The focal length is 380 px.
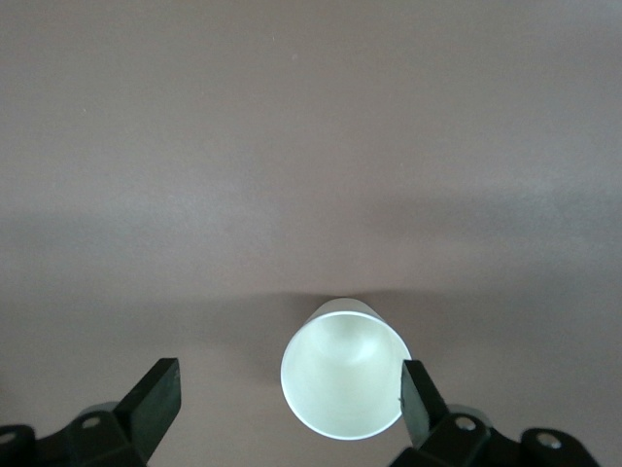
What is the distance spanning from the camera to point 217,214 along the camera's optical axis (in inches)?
11.91

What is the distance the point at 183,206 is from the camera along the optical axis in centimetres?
30.4

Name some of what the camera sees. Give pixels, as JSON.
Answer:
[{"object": "cup", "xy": [343, 381]}]

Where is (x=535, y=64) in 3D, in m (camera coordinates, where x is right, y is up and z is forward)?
(0.166, 0.129, 0.279)

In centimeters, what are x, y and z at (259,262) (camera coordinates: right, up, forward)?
(-4.3, -2.0, 30.2)

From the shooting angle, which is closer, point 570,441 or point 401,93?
point 570,441

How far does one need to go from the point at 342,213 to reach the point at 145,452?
0.691 feet

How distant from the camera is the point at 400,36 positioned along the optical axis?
0.284 meters

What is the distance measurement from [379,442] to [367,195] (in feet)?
0.659

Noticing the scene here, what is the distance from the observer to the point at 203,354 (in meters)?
0.310

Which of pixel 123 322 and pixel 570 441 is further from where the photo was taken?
pixel 123 322

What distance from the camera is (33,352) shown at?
12.64 inches

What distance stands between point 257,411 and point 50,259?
21.6 centimetres

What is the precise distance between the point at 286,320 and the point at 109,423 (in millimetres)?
203

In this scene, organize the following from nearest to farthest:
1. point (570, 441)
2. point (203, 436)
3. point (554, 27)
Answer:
1. point (570, 441)
2. point (554, 27)
3. point (203, 436)

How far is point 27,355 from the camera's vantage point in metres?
0.322

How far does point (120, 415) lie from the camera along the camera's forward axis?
11.4 cm

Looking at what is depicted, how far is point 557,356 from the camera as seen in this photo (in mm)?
290
